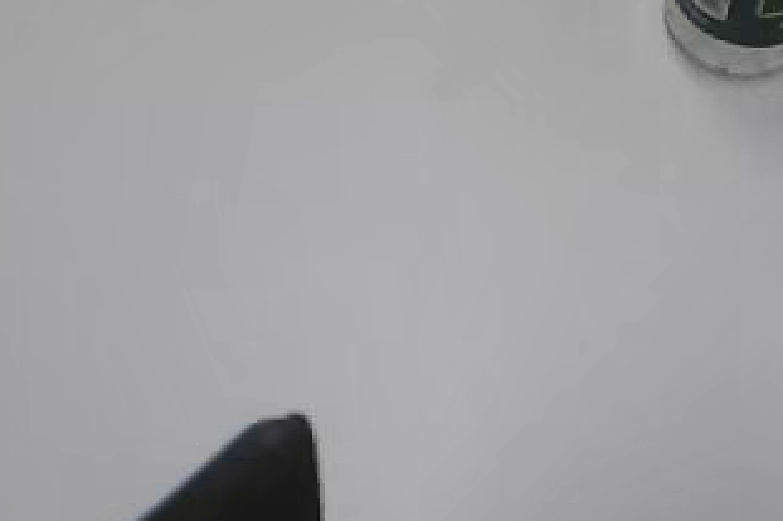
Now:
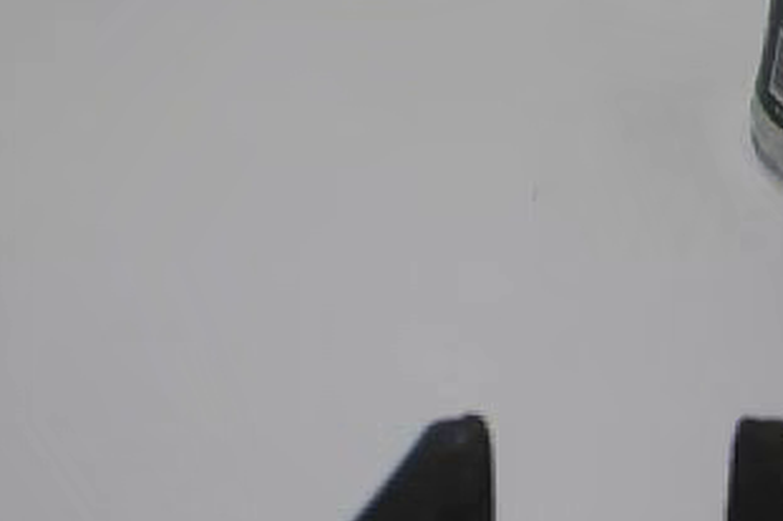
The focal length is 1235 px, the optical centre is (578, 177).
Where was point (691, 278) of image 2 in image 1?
[597, 181]
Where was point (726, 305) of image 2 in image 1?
[632, 212]
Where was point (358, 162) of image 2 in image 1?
[249, 49]
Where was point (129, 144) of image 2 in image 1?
out of view
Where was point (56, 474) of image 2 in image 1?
out of view
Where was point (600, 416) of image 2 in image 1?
[505, 337]
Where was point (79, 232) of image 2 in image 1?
out of view
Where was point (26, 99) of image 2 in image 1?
out of view
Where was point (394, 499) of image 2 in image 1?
on the gripper
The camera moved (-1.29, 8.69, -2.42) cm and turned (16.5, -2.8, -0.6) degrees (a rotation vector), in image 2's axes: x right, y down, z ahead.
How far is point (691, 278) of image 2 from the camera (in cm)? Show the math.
In image 1: (597, 181)
Lens distortion: small
With the camera's turn undone = (597, 181) rotated by (-16.5, 2.8, 0.6) degrees = (658, 548)
Parallax in y = 548 − 278 = 270 px
Pixels from centre = 548 − 177 = 371 px
Depth = (focal length × move down − pixels from centre × move ahead) / parallax = (1235 × 8.69 − 371 × (-2.42)) / 270 = (10732.15 − (-897.82)) / 270 = 11629.97 / 270 = 43.1 cm
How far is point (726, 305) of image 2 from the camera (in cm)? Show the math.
In image 1: (632, 212)
Lens distortion: small
With the camera's turn undone = (632, 212) rotated by (-16.5, 2.8, 0.6) degrees = (695, 583)
Parallax in y = 583 − 305 = 278 px
Pixels from centre = 583 − 177 = 406 px
Depth = (focal length × move down − pixels from centre × move ahead) / parallax = (1235 × 8.69 − 406 × (-2.42)) / 278 = (10732.15 − (-982.52)) / 278 = 11714.67 / 278 = 42.1 cm
